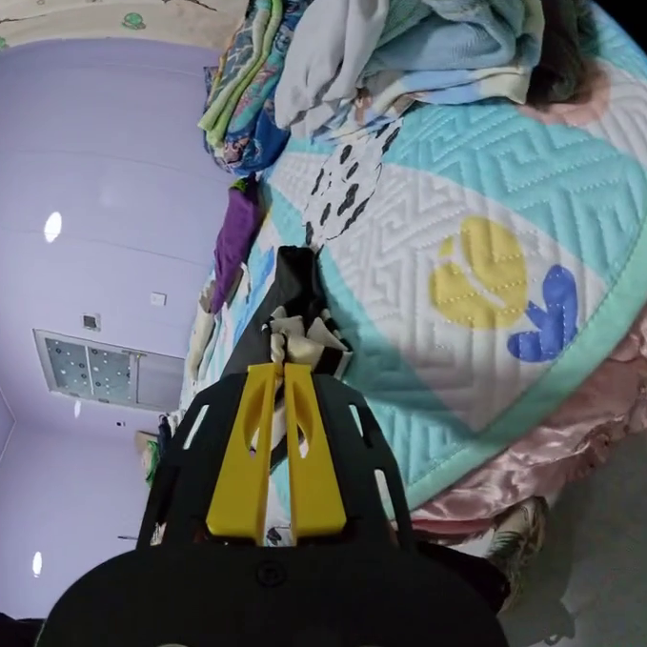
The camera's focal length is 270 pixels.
Measured from the camera, point (x=185, y=164) sits behind point (x=478, y=175) by 101.5 cm.
Seen from the camera, point (x=99, y=264) lies at a depth of 122.1 cm.
Of point (x=333, y=453) and point (x=94, y=500), the more distant from the viewpoint is point (x=94, y=500).
Seen from the camera, point (x=317, y=129) lies at a depth of 26.6 cm.
Taking depth into account, point (x=94, y=500) and point (x=99, y=264) are 228.4 cm apart.
The distance between the lens and point (x=91, y=227) is 109.0 cm.
